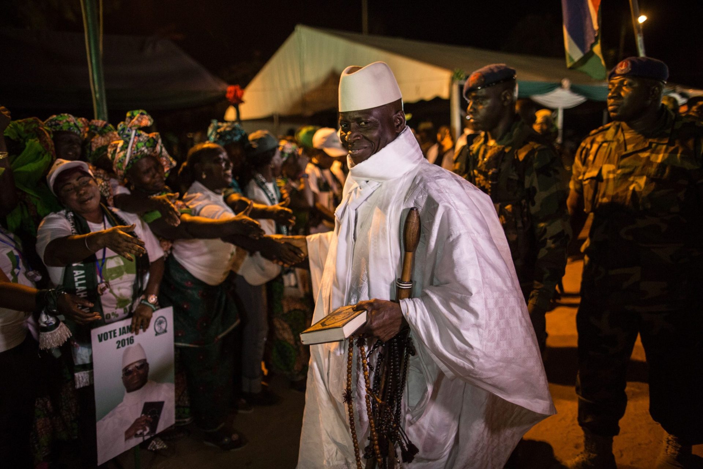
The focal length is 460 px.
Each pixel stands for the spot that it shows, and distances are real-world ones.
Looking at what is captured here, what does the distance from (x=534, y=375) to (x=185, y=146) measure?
8.85m

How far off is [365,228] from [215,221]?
48.9 inches

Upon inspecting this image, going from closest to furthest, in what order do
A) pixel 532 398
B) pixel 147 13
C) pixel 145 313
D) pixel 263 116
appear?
pixel 532 398, pixel 145 313, pixel 147 13, pixel 263 116

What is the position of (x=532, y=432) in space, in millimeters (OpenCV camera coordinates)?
(1265, 1386, 3254)

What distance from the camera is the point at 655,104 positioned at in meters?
2.72

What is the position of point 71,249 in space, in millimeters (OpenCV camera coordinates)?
(-1409, 77, 2342)

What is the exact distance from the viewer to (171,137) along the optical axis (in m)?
6.48

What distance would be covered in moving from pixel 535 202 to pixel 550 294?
519 millimetres

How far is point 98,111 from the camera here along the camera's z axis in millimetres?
4074

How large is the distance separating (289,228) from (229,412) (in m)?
1.58

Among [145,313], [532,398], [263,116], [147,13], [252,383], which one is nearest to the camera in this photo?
[532,398]

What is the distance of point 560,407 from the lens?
353 centimetres

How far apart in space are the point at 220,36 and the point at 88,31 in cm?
1008

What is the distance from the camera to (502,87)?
2.85 m

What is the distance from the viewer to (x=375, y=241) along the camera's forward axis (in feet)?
6.09

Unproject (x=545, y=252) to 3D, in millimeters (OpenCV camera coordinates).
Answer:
(1060, 99, 2545)

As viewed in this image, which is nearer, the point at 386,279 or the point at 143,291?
the point at 386,279

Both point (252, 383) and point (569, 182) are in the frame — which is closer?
point (569, 182)

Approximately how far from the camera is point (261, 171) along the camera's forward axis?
13.3 feet

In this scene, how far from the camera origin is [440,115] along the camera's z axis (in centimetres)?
1455

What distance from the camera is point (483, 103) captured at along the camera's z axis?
9.38ft

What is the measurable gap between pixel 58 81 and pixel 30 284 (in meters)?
5.93
